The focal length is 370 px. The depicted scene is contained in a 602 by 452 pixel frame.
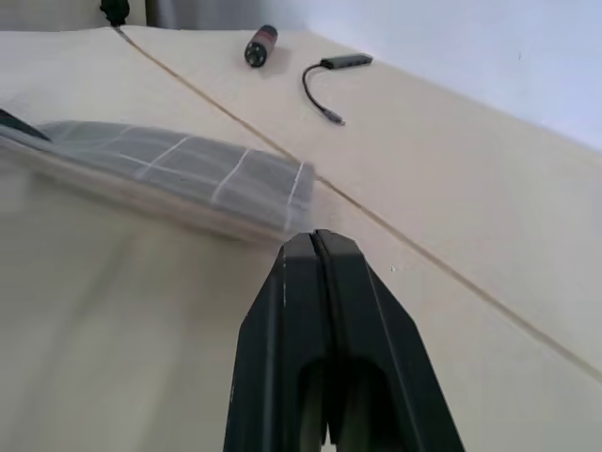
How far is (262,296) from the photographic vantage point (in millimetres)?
68

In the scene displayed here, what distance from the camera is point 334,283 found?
6.7cm

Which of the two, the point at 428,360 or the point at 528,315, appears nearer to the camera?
the point at 428,360

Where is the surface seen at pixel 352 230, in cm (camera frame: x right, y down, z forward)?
(3.9, 0.3, 26.0)

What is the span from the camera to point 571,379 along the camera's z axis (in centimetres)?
19.4

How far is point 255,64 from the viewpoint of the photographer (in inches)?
18.62

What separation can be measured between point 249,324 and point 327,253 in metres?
0.022

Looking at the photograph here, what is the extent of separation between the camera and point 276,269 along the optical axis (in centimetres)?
7.3

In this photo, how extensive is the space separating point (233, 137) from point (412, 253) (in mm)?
182

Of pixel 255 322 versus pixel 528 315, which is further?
pixel 528 315

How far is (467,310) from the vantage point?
22.4 centimetres

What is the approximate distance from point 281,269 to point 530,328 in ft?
0.691

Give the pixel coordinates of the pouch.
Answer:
[180, 169]

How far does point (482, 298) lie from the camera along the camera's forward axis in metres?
0.232

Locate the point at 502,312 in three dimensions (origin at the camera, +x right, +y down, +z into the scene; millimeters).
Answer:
(126, 53, 225)

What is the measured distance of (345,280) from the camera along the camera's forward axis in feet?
0.220
